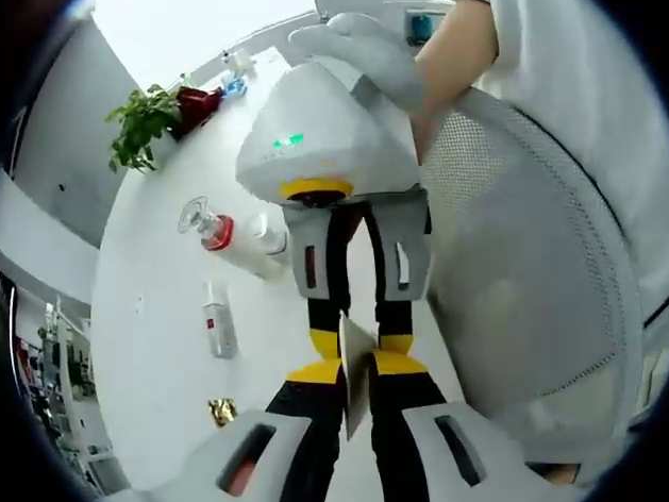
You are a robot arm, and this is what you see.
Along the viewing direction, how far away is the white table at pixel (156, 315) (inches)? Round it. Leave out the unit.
14

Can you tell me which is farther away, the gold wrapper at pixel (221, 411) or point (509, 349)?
gold wrapper at pixel (221, 411)

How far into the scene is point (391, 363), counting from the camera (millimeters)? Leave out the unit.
90

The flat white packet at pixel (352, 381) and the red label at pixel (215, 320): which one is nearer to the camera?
flat white packet

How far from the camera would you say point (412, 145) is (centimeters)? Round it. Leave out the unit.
8

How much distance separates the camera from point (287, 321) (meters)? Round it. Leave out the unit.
0.30

